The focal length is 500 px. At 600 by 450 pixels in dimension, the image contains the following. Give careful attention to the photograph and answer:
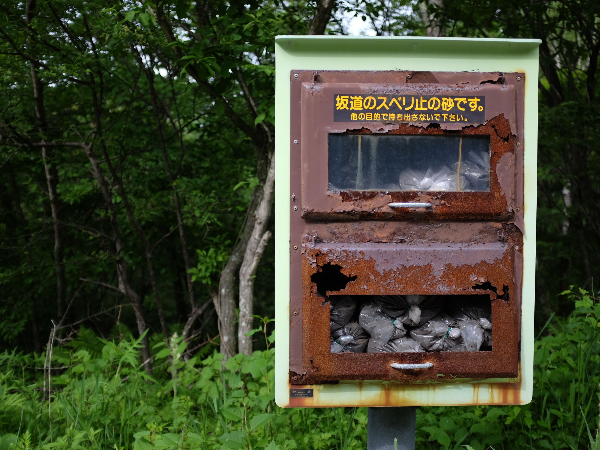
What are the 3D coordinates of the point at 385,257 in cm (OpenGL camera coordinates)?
(28, -11, -164)

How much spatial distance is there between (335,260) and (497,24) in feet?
17.0

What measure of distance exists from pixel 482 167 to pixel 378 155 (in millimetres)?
364

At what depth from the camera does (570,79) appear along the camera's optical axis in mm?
6022

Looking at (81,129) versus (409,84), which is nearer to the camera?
(409,84)

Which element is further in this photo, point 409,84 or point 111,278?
point 111,278

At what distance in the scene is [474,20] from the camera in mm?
5386

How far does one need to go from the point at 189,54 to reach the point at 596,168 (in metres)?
5.72

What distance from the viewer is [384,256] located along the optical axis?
1636mm

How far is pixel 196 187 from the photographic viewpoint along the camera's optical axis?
5.13 metres

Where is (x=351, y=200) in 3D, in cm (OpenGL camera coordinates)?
(17, 8, -162)

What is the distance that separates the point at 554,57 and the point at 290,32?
4.05 meters

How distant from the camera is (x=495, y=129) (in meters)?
1.64

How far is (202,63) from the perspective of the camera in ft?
10.4

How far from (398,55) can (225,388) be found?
2.06 m

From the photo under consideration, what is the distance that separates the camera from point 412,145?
1.71m

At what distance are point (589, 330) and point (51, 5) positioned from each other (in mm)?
4630

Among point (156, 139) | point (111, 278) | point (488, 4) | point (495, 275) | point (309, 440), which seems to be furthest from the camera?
point (111, 278)

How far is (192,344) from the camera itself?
6098 millimetres

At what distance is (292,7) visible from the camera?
4.64m

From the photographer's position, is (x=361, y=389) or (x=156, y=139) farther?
(x=156, y=139)

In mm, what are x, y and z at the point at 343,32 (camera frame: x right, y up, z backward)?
(420, 1862, -4872)

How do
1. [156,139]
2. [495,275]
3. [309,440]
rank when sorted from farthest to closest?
[156,139] → [309,440] → [495,275]
